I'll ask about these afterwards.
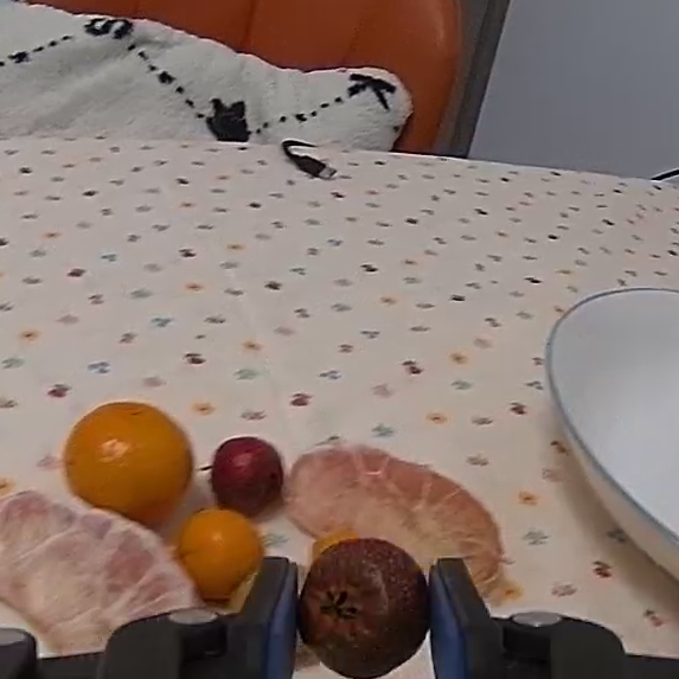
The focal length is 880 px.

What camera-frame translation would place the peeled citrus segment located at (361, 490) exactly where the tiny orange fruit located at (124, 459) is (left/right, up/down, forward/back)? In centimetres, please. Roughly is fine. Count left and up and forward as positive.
+7, +1, -3
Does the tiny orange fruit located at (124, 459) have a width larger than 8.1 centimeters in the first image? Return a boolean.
False
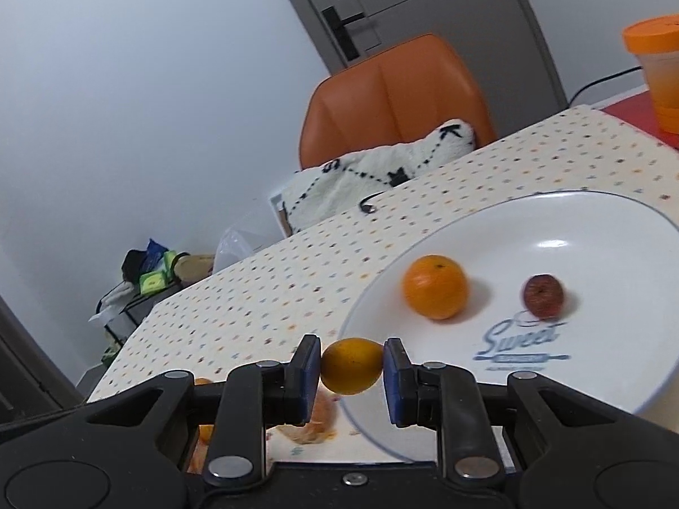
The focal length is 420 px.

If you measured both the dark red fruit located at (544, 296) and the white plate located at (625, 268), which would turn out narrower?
dark red fruit
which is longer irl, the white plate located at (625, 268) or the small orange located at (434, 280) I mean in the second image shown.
white plate
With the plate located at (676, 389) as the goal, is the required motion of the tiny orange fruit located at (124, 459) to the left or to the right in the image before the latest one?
right
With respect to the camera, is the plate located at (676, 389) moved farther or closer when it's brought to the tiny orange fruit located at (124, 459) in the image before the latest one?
closer
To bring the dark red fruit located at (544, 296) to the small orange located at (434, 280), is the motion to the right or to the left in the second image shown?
left
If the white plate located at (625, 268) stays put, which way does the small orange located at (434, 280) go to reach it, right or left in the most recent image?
right
